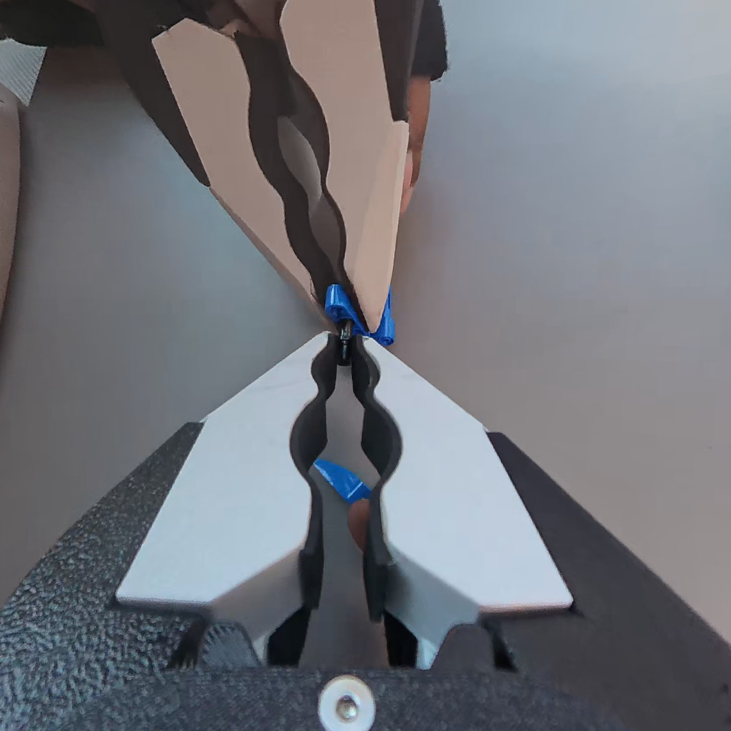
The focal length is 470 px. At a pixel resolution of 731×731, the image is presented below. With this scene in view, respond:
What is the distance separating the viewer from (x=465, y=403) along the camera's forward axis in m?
0.162

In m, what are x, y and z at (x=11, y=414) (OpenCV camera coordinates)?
(-0.147, 0.020, 0.188)

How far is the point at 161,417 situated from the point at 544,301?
14.9 cm

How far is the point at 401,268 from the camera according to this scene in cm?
18.5

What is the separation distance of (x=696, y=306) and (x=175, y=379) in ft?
0.620

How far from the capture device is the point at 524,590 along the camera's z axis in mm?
65

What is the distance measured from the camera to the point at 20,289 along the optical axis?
211mm

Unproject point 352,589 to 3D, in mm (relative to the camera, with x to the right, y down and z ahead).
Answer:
(-5, 71, 147)

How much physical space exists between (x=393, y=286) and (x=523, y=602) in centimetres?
13.5

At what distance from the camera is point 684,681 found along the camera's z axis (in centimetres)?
5.6

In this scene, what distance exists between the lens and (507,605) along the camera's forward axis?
0.063 metres

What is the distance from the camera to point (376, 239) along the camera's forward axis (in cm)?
14.3

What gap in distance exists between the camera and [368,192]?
13.5cm

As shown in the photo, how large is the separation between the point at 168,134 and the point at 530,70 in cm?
15.7

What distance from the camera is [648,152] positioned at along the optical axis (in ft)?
0.609

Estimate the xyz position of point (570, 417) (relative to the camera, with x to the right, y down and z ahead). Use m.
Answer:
(0.067, 0.017, 0.156)
